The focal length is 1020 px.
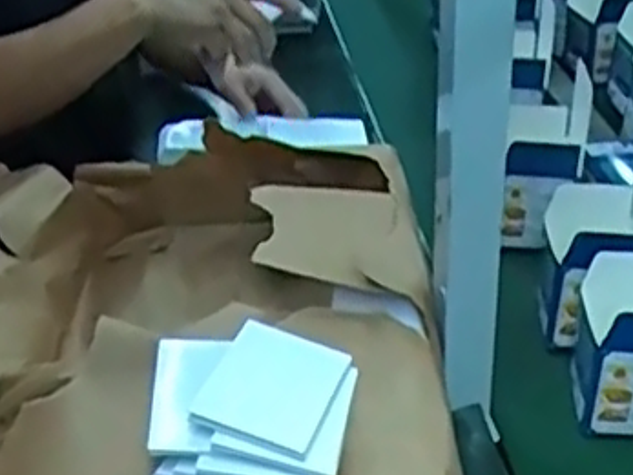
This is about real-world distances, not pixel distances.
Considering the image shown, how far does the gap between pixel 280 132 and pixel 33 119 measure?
0.241 metres

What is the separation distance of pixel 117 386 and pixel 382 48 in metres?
1.143

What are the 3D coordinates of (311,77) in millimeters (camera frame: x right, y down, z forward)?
(-8, -224, 1435)

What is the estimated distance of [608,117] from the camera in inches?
48.16

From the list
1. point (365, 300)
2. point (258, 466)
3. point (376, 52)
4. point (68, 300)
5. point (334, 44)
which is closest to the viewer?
point (258, 466)

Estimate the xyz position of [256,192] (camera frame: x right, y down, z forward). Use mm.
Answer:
(-50, -37, 853)

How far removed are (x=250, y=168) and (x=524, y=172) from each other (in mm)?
260

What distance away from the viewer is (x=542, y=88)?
1.104 m

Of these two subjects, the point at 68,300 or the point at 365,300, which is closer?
the point at 365,300

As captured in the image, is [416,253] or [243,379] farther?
[416,253]

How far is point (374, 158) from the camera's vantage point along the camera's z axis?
93.8cm

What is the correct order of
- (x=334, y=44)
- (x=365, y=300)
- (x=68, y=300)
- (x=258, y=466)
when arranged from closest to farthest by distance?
(x=258, y=466) < (x=365, y=300) < (x=68, y=300) < (x=334, y=44)

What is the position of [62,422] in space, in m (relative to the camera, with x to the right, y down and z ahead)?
(-0.174, 0.127, 0.700)

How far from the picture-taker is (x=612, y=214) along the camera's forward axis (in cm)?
88.4

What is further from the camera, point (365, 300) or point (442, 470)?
point (365, 300)

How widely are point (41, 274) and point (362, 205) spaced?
307mm

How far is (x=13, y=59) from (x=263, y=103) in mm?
335

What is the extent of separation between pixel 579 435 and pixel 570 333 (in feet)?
0.328

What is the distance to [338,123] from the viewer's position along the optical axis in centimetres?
102.0

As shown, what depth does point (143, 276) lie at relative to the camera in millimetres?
1000

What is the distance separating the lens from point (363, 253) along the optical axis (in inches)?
31.34

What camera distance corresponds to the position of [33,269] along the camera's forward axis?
923mm

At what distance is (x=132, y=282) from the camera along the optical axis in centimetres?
100.4
